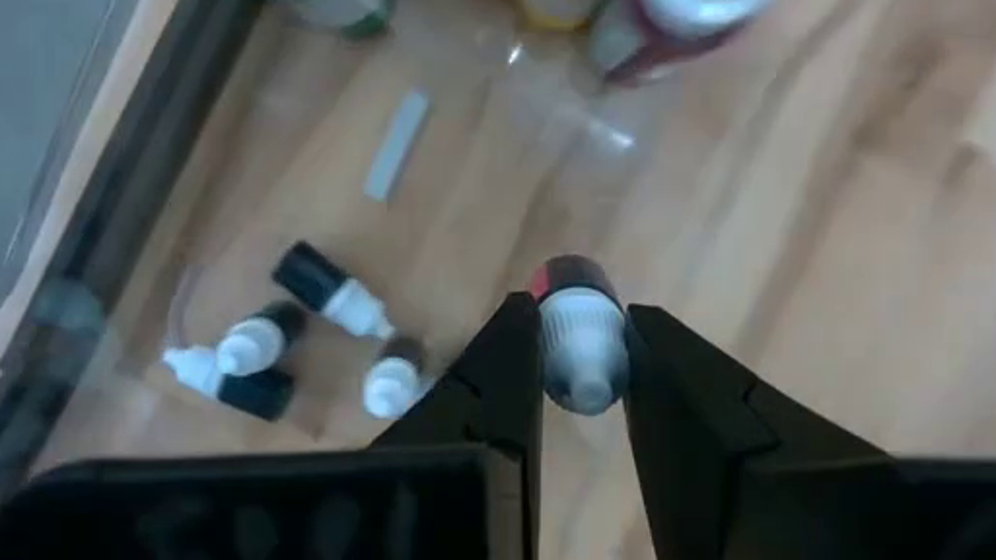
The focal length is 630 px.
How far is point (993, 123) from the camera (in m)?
0.258
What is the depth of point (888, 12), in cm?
25.2
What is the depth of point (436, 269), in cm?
25.2
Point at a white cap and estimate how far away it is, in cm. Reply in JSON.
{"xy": [391, 382], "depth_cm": 21.6}
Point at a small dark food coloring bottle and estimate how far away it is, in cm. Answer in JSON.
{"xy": [257, 393], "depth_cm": 23.3}
